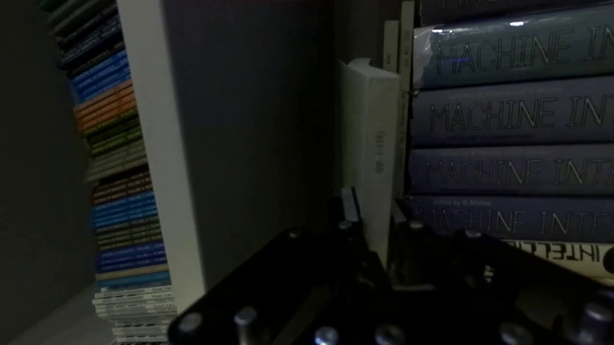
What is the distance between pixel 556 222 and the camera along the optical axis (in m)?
0.24

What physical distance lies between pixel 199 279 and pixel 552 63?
0.25 m

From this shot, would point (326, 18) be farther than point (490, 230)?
Yes

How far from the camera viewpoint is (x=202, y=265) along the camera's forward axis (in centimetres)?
18.0

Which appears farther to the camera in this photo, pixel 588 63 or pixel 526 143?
pixel 526 143

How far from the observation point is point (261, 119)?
229 millimetres

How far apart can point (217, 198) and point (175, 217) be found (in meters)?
0.02

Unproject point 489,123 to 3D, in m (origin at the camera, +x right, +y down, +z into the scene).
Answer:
(0.131, -0.034, 0.231)

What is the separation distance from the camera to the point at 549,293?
9.6 cm

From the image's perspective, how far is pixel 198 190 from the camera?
0.17 meters

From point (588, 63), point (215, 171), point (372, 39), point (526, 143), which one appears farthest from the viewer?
point (372, 39)

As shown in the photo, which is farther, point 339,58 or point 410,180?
point 339,58

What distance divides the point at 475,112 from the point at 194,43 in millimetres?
190

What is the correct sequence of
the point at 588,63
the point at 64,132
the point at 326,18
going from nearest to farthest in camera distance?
the point at 588,63
the point at 326,18
the point at 64,132

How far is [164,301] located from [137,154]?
16.7cm

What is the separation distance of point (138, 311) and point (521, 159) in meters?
0.42

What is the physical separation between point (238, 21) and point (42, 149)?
47.9 cm

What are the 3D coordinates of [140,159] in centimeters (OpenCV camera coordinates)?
(-16.7, -1.3, 34.0)

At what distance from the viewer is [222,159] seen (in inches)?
7.38

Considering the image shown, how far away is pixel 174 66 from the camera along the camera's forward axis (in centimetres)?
14.7

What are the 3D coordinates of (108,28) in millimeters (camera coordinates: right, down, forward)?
(-183, -136, 310)

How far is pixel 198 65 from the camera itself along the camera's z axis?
0.16 meters

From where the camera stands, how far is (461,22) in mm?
222
